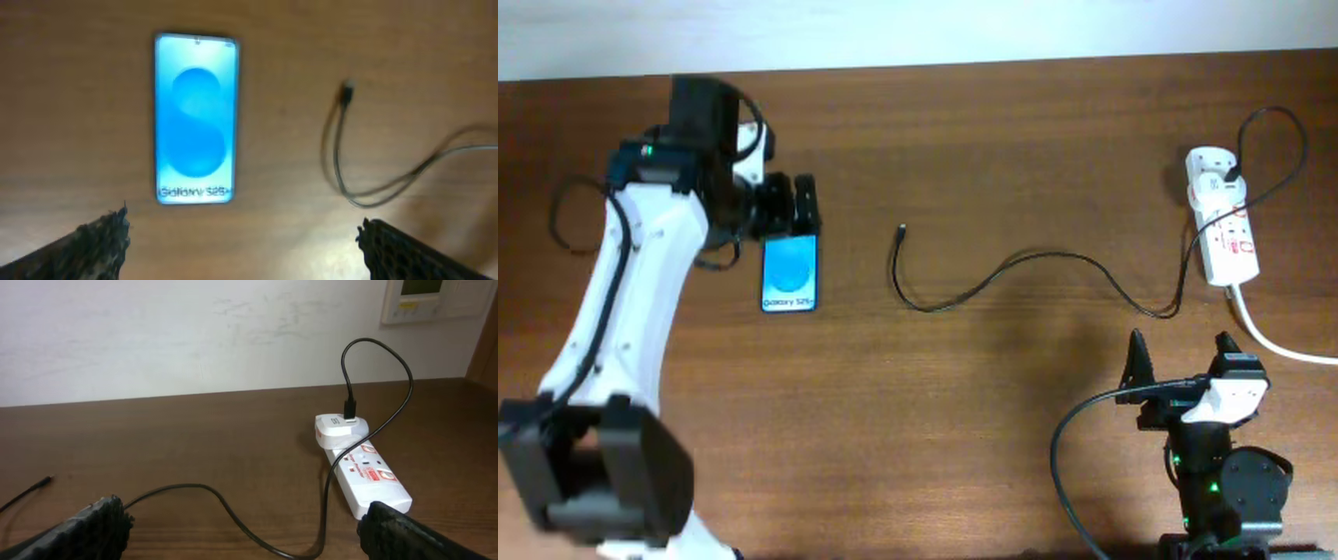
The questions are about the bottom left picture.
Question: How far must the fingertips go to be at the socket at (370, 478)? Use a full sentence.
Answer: The straight-line distance between the gripper tips and the socket at (370, 478) is 10.3 inches.

